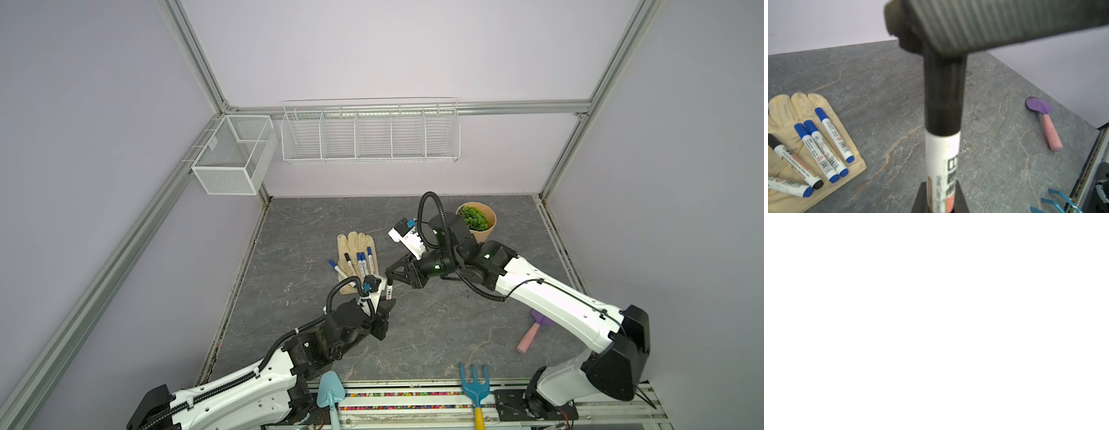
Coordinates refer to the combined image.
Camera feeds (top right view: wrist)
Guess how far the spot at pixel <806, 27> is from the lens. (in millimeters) 419 millimeters.
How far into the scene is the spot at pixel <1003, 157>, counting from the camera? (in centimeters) 32.4 centimeters.
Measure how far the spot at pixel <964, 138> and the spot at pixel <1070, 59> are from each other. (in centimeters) 49.0 centimeters.
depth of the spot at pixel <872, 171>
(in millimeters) 252 millimeters.
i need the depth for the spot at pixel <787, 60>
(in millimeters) 394 millimeters.
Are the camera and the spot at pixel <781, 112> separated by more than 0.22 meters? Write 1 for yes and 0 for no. 1
